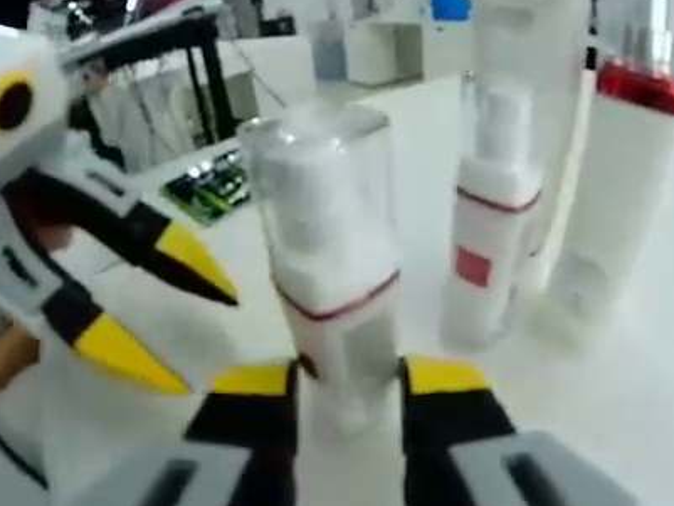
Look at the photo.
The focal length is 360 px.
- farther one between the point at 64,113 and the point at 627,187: the point at 64,113
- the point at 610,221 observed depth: 4.0 in
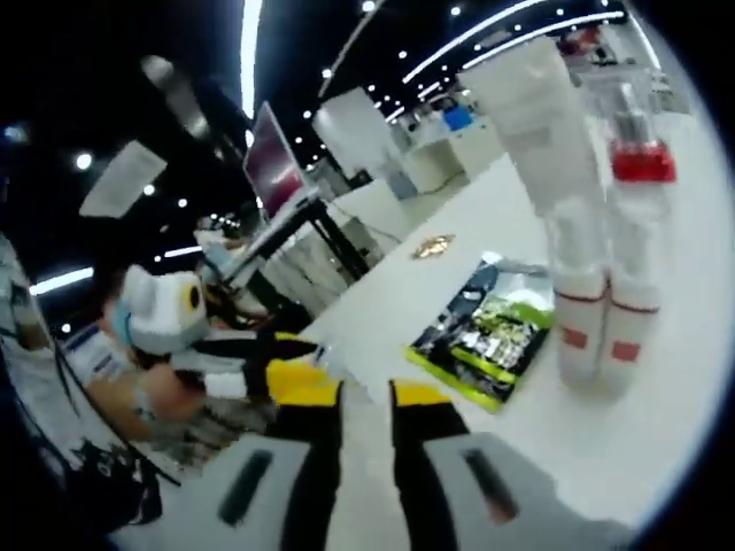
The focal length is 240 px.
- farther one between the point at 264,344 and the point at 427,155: the point at 427,155
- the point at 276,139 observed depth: 17.2 in
